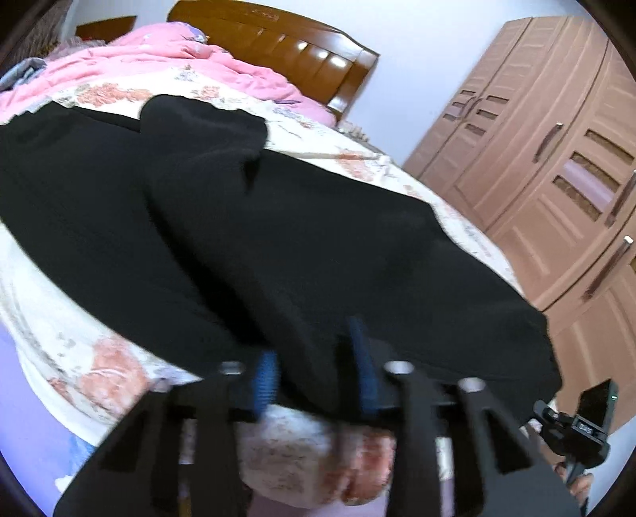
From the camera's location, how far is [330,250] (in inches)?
6.98

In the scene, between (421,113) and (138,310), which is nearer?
(138,310)

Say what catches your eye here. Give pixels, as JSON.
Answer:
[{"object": "wooden headboard", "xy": [278, 40]}, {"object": "black pants", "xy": [254, 239]}, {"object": "pink quilt", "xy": [159, 52]}, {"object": "floral sheet", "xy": [95, 378]}]

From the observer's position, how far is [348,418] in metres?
0.114

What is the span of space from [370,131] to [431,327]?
1.773 meters

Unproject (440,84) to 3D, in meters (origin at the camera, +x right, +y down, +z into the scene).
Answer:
(0.886, -1.266, 1.244)

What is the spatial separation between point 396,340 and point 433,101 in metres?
1.869

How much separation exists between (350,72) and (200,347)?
1752 mm

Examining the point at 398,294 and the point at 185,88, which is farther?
the point at 185,88

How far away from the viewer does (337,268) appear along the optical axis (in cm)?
17.0

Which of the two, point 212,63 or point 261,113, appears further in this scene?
point 212,63

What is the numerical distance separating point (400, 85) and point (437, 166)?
2.322 feet

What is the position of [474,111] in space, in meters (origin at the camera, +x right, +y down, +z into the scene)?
(0.901, -0.860, 0.991)

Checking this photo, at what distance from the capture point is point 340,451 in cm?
10.4

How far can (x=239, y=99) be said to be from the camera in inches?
15.69

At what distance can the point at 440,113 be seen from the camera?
1.394 m

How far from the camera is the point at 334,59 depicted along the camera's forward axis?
120.1cm

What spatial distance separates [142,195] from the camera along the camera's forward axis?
5.31 inches
